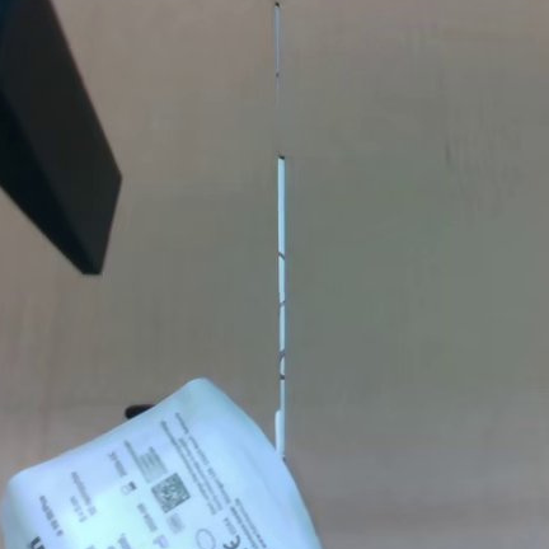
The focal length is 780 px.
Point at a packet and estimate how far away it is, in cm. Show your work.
Location: (165, 500)
Opposite edges: (15, 477), (290, 477)
Size in the image = 290 - 15 = 275 px
Actual size: about 7.6 cm
Distance from the camera = focal length * actual size / size in the image = 780 * 7.6 / 275 = 21.6 cm
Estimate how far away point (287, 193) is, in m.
0.31
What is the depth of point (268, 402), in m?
0.27
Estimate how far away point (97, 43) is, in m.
0.32
